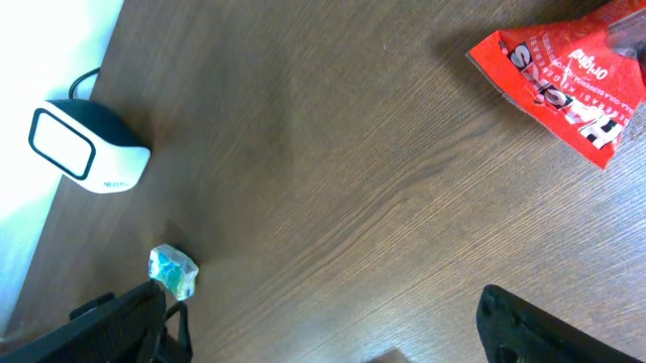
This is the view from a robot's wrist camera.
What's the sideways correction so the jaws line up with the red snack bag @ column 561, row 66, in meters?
0.154 meters to the right
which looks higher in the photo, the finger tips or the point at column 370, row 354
the finger tips
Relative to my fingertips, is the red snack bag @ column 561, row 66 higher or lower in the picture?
higher
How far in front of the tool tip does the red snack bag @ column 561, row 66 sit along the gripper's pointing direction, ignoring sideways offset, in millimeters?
~149 millimeters
